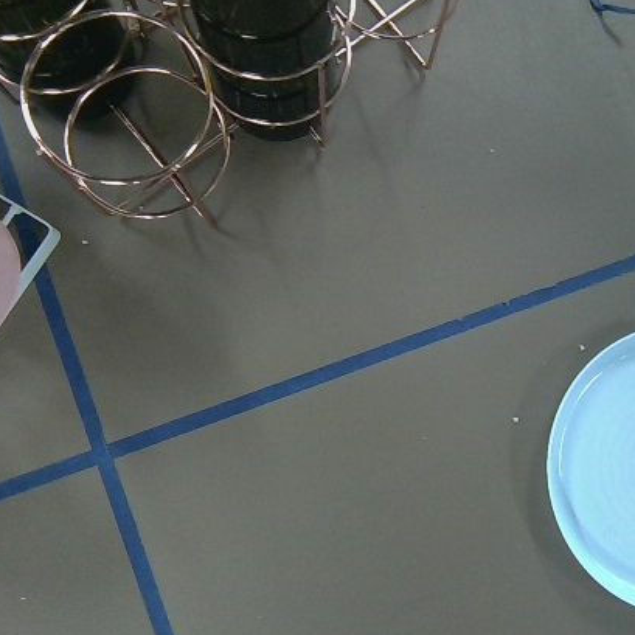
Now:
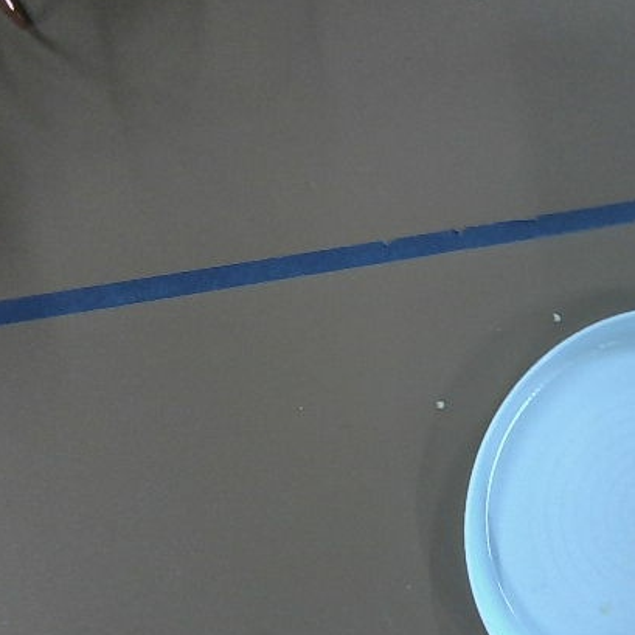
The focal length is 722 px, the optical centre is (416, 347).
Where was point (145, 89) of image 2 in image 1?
[291, 250]
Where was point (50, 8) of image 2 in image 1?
[224, 210]
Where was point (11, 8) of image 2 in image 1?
[203, 217]
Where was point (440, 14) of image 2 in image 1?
[467, 165]
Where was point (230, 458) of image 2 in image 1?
[387, 479]
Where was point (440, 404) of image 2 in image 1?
[515, 419]
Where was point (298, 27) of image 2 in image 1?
[379, 192]
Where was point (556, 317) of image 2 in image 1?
[582, 347]
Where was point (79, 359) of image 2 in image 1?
[280, 431]
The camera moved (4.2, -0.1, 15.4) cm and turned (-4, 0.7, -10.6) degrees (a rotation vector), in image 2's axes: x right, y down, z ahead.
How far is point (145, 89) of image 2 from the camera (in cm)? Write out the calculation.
In image 1: (291, 250)
Lens distortion: small
Without the rotation = (291, 250) rotated by (4, -0.7, 10.6) degrees = (305, 176)
Shift in x = 305 − 145 = 160 px
Pixels from centre = 305 − 416 = -111 px
Depth = (focal length × move right − pixels from centre × move ahead) / shift = (722 × 4.2 − (-111) × 15.4) / 160 = (3032.4 − (-1709.4)) / 160 = 4741.8 / 160 = 29.6 cm
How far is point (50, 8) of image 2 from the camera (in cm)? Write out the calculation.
In image 1: (224, 210)
Lens distortion: small
Without the rotation = (224, 210) rotated by (4, -0.7, 10.6) degrees = (245, 122)
Shift in x = 245 − 50 = 195 px
Pixels from centre = 245 − 416 = -171 px
Depth = (focal length × move right − pixels from centre × move ahead) / shift = (722 × 4.2 − (-171) × 15.4) / 195 = (3032.4 − (-2633.4)) / 195 = 5665.8 / 195 = 29.1 cm
